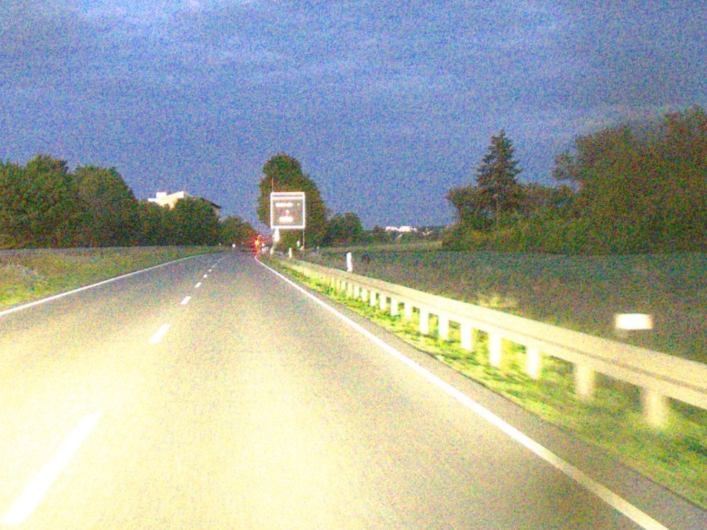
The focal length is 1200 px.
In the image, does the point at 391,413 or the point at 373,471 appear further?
the point at 391,413

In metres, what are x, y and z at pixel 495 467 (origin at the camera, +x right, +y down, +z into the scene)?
(0.99, 1.35, 8.53)

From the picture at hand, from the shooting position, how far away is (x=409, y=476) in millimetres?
8133

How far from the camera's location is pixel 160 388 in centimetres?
1278

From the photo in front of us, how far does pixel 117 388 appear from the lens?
1267 centimetres

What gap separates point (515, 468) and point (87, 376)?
21.9 ft

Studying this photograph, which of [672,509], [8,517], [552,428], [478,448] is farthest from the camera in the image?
[552,428]

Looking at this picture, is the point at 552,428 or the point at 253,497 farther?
the point at 552,428

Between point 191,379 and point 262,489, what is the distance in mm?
6215

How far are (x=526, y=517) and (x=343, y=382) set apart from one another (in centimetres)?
662

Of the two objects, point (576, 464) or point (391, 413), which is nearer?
point (576, 464)

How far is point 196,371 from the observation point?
47.6 feet

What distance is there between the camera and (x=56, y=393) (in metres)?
12.0

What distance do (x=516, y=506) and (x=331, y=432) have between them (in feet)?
9.19

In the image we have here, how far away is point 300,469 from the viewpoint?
8252mm

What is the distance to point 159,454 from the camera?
345 inches

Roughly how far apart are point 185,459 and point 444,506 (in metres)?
2.25

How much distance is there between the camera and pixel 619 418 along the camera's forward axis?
11116mm

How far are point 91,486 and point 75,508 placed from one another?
59cm

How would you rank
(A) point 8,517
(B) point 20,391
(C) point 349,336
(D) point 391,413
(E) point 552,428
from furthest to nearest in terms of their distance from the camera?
(C) point 349,336 > (B) point 20,391 > (D) point 391,413 > (E) point 552,428 > (A) point 8,517

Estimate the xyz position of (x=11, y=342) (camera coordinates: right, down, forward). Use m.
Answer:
(-5.22, 1.13, 18.00)

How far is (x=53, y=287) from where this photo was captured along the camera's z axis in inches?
1396

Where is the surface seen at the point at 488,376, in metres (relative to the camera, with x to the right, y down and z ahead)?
(1.63, 1.29, 14.75)
